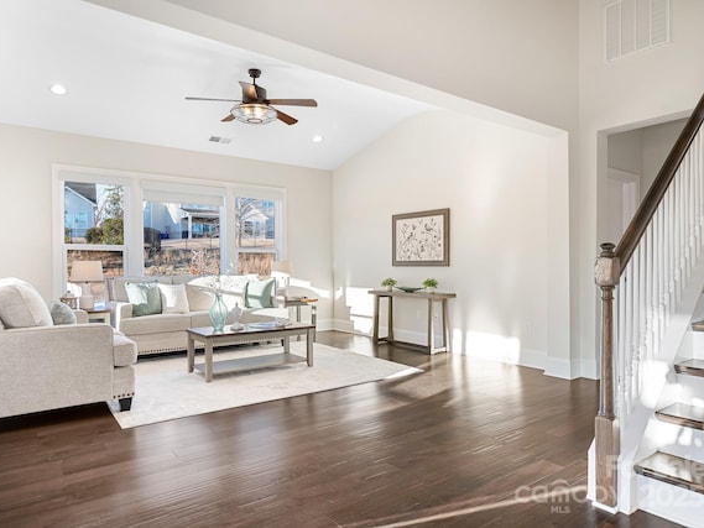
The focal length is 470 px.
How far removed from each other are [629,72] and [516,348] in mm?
3010

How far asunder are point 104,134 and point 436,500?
5796 millimetres

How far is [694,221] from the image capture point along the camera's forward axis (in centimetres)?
280

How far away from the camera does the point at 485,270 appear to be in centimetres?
578

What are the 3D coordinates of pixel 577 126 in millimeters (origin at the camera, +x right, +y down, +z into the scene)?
(2254, -1377, 4771)

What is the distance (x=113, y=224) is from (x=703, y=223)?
6.23 metres

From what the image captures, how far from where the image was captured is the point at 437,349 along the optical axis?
6.10 metres

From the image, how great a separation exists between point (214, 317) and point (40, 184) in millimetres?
2920

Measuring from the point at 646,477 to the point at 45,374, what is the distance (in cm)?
366

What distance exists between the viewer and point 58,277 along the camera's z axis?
565 centimetres

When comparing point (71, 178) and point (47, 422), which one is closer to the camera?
point (47, 422)

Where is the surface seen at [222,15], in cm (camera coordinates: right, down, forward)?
(-72, -138, 258)

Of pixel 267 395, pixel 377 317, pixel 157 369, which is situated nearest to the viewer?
pixel 267 395

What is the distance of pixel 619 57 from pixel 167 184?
18.2 ft

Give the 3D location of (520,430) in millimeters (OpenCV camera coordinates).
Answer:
(1132, 1126, 3197)

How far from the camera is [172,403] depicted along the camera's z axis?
372 cm

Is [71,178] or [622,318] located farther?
[71,178]

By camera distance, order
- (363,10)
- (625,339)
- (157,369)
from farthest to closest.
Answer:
(157,369) → (363,10) → (625,339)

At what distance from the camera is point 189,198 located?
673 cm

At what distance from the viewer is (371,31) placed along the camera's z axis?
3.22 metres

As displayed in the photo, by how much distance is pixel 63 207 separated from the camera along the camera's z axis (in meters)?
5.73

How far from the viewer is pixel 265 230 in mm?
7569

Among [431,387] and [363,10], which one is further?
[431,387]
